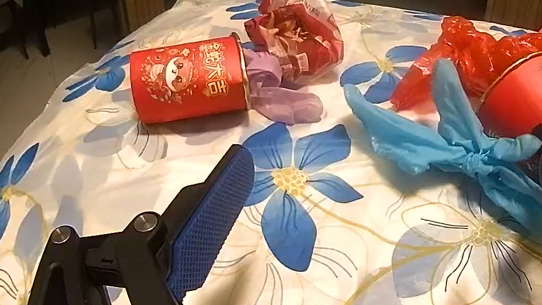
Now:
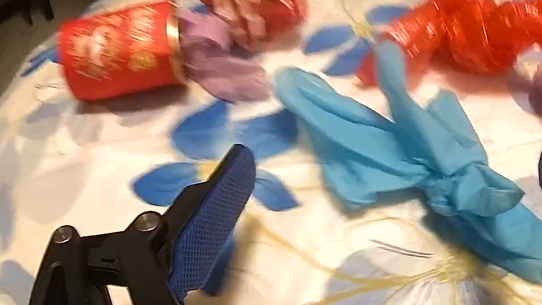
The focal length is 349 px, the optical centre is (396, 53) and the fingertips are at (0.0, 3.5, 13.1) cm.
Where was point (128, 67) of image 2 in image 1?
[201, 93]
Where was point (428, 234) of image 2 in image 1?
[463, 212]
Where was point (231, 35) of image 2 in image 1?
[282, 69]
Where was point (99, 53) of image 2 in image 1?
[173, 80]
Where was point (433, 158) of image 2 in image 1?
[474, 139]
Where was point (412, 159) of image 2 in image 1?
[456, 143]
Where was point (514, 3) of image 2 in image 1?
[510, 37]
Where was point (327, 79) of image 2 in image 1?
[369, 102]
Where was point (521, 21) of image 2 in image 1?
[518, 51]
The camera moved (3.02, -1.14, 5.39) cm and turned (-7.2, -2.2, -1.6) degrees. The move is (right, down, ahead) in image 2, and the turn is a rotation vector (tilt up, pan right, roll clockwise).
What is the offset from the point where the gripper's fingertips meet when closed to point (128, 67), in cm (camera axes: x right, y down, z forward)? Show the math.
Same point in image 1: (201, 93)
Lens distortion: too large to triangulate
Depth by eye ≈ 15.1 cm
Right of the camera ≈ -14.9 cm
Down from the camera ≈ 0.8 cm
From the fingertips = (right, down, depth) - fingertips = (-14.9, 0.8, 15.1) - (0.0, 3.5, 13.1) = (-14.9, -2.7, 2.0) cm
Between the fingers? no
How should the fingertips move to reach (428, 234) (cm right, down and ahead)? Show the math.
Same point in image 1: (463, 212)
Lens distortion: large, but it mostly cancels out here
With the camera's turn undone = (463, 212) rotated by (7.2, 2.2, 1.6) degrees = (470, 165)
Parallax in y = 165 - 234 = -69 px
Pixels from centre = 165 - 53 = 112 px
Depth = (focal length · move down - pixels from centre · move ahead) / parallax = (349 · (-1.14) - 112 · 5.39) / (-69) = (-397.86 - 603.68) / (-69) = -1001.54 / (-69) = 14.5 cm
Right of the camera ≈ 1.5 cm
Down from the camera ≈ 8.4 cm
From the fingertips = (right, down, depth) - fingertips = (1.5, 8.4, 14.5) - (0.0, 3.5, 13.1) = (1.5, 4.9, 1.4) cm
Between the fingers? no
